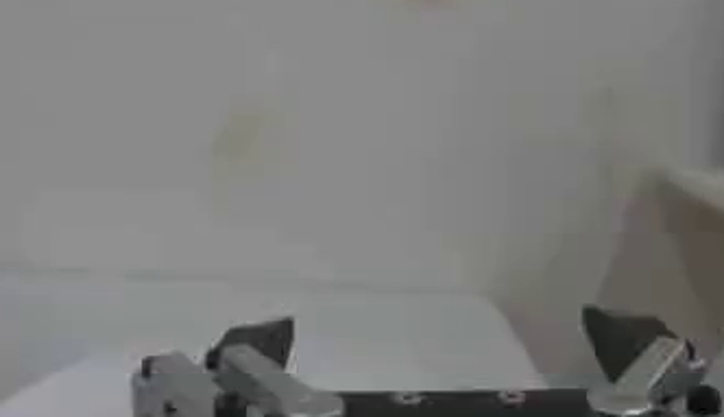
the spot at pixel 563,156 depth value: 0.707 m
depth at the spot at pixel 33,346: 0.558 m
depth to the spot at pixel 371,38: 0.659 m
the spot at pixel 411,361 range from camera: 0.580 m
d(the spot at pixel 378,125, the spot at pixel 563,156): 0.192 m
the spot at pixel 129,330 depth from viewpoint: 0.592 m
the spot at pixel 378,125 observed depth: 0.681 m
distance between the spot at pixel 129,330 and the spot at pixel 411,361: 0.228 m
